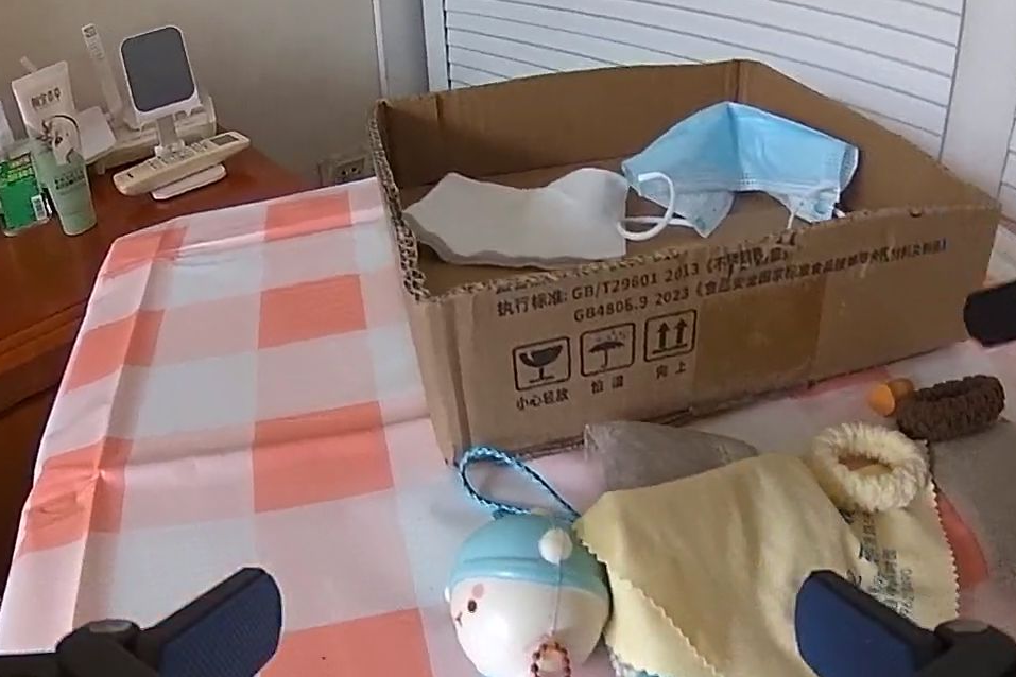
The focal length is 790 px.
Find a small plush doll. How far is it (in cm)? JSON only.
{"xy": [527, 593], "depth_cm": 20.5}
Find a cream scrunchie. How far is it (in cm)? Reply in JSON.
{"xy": [893, 488], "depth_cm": 26.4}
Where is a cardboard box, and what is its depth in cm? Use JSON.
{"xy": [692, 325], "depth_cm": 28.4}
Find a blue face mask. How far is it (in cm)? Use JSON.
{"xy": [721, 153], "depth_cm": 41.6}
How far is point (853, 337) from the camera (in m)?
0.313
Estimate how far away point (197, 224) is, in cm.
48.2
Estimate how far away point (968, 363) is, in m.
0.335
